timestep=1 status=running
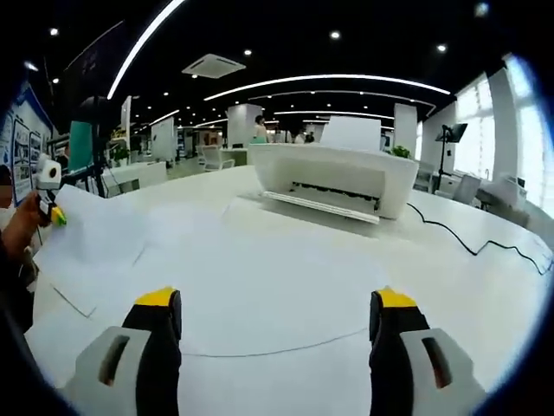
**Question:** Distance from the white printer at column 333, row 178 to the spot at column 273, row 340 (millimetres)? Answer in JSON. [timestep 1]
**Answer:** {"value_mm": 390}

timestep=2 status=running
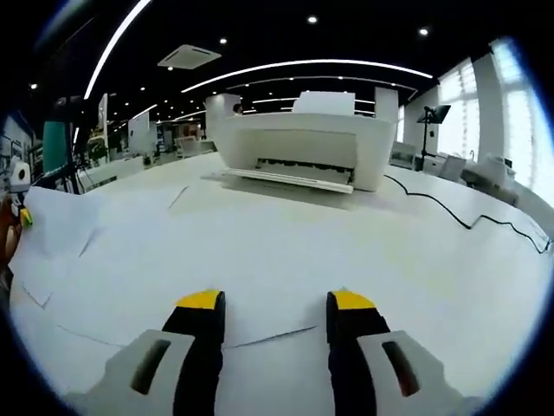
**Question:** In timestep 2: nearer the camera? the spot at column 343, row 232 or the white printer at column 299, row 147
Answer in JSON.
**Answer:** {"value": "spot at column 343, row 232"}

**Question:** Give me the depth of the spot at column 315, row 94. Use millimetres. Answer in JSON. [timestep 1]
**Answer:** {"value_mm": 4558}

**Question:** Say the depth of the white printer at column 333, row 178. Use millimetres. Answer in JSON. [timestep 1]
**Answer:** {"value_mm": 432}

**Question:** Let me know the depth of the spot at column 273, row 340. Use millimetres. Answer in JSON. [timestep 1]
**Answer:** {"value_mm": 124}

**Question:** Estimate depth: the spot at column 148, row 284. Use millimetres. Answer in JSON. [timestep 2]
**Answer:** {"value_mm": 118}

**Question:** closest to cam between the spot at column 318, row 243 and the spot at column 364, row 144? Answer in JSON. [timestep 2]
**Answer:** {"value": "spot at column 318, row 243"}

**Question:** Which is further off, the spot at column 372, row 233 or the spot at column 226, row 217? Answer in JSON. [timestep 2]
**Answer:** {"value": "spot at column 226, row 217"}

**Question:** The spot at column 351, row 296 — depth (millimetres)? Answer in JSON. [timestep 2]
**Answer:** {"value_mm": 92}

